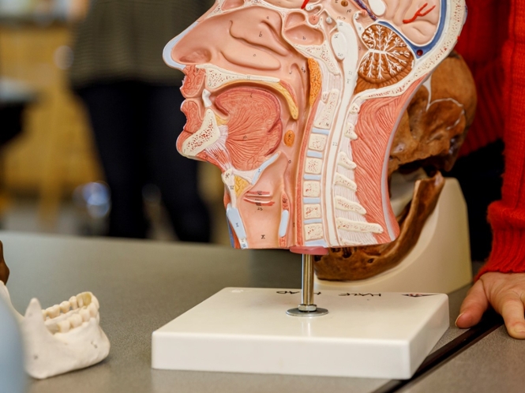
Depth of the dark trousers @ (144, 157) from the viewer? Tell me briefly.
It's about 2.76 metres away.
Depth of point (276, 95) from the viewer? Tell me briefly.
It's about 1.20 metres away.
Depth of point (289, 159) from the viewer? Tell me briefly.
It's about 1.21 metres away.
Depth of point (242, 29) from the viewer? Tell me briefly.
It's about 1.21 metres away.
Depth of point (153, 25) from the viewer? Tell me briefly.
It's about 2.68 metres away.
